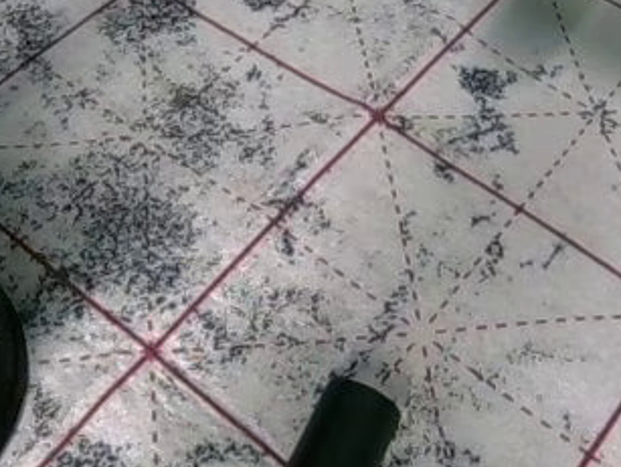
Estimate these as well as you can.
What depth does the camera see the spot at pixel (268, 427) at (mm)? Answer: approximately 191 millimeters
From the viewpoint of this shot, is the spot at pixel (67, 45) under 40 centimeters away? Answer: yes
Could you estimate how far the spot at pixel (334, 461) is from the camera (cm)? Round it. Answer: approximately 17 centimeters
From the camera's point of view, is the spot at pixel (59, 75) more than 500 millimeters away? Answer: no
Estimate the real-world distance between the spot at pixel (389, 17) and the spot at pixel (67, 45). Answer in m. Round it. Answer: approximately 0.11 meters
